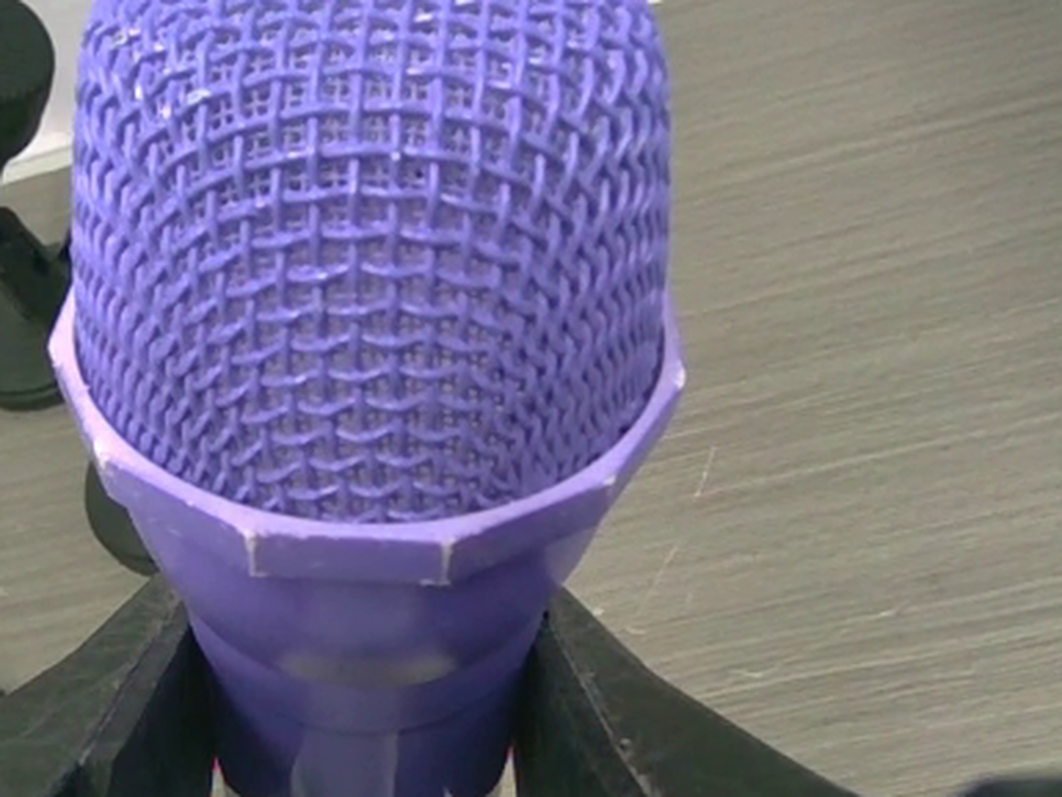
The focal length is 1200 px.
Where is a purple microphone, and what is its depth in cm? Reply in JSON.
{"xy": [368, 357], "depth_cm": 8.0}
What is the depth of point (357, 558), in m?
0.09
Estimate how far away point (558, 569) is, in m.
0.10
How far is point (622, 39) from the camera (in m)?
0.08
